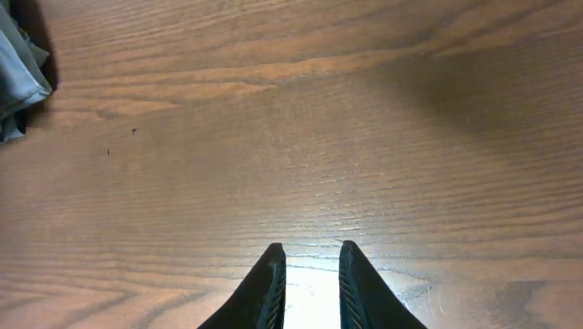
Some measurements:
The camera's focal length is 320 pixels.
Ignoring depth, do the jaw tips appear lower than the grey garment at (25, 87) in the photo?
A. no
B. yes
B
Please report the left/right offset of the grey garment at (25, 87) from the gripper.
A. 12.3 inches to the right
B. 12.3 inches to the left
B
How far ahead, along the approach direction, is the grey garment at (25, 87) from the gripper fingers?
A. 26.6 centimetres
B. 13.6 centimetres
A
